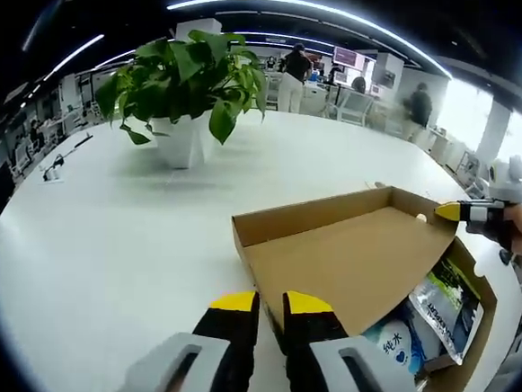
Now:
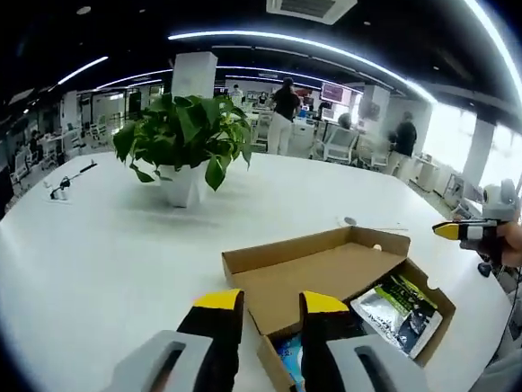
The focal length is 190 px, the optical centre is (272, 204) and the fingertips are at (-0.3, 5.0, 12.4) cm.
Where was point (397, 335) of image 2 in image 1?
[450, 333]
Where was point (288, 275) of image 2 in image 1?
[315, 247]
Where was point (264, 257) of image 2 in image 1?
[283, 223]
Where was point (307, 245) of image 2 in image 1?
[337, 208]
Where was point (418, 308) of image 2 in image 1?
[467, 300]
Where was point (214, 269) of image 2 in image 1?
[222, 242]
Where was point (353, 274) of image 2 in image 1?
[397, 252]
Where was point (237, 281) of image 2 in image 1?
[250, 256]
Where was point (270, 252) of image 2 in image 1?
[291, 216]
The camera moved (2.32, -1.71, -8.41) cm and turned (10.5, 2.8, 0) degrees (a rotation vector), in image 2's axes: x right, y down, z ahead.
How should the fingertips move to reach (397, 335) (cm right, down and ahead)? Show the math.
In image 1: (450, 333)
Lens distortion: too large to triangulate
Estimated depth ≈ 16.1 cm
Right of the camera ≈ 16.3 cm
Down from the camera ≈ 17.0 cm
Offset = (right, down, depth) − fingertips = (16.3, 17.0, 16.1) − (-0.3, 5.0, 12.4) = (16.6, 12.0, 3.7) cm
Would the fingertips close on that exact spot? no
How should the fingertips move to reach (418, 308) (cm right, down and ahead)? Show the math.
In image 1: (467, 300)
Lens distortion: too large to triangulate
Estimated depth ≈ 19.4 cm
Right of the camera ≈ 22.7 cm
Down from the camera ≈ 16.1 cm
Offset = (right, down, depth) − fingertips = (22.7, 16.1, 19.4) − (-0.3, 5.0, 12.4) = (23.0, 11.1, 7.0) cm
Would the fingertips close on that exact spot? no
